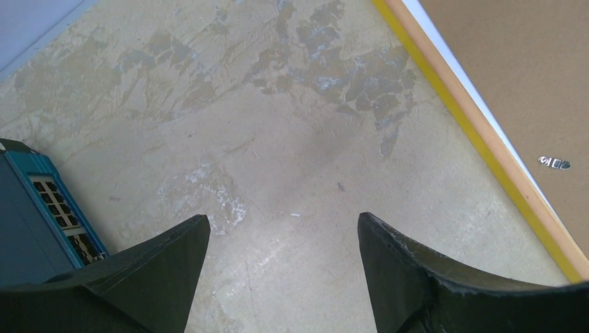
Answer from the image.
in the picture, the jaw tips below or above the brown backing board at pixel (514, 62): Below
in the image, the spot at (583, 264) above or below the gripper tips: Below
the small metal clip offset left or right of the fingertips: Right: 26 centimetres
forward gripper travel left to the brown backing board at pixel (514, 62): 20 centimetres
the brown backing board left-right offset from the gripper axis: Right: 23 centimetres
